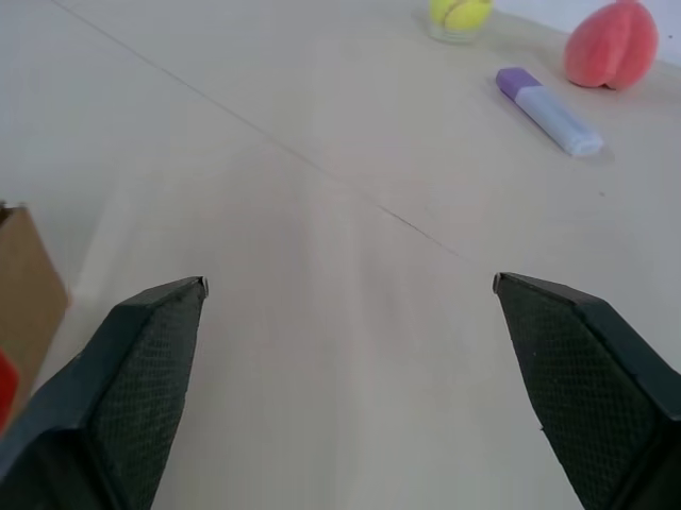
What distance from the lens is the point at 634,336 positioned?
6.7 centimetres

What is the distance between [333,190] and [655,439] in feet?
0.70

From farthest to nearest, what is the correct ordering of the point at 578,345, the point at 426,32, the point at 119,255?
the point at 426,32
the point at 119,255
the point at 578,345

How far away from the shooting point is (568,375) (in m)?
0.07

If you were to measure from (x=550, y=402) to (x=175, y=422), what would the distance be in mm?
73

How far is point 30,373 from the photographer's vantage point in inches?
6.13

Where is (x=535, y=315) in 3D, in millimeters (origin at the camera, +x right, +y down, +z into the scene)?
(41, 12, 86)

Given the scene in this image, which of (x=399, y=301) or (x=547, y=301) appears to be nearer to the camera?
(x=547, y=301)

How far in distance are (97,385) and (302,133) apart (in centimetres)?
26.4

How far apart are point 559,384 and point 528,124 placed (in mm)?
298

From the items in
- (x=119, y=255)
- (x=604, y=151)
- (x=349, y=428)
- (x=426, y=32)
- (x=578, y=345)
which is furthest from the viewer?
(x=426, y=32)

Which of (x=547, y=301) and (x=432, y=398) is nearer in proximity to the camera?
(x=547, y=301)

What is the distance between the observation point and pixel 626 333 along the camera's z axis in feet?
0.22

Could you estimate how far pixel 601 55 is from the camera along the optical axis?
0.36 m

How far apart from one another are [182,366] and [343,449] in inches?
3.26

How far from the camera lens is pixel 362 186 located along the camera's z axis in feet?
0.84

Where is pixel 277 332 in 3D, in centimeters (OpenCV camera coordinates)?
(-2.5, 3.3, 18.2)

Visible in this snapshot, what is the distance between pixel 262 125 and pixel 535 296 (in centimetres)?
26.1

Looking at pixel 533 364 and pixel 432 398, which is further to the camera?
pixel 432 398

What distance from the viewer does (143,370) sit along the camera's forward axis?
0.221 ft

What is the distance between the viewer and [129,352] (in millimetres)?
64

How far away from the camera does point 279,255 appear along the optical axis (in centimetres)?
21.6

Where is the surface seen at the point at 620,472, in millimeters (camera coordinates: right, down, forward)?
(43, 32, 62)
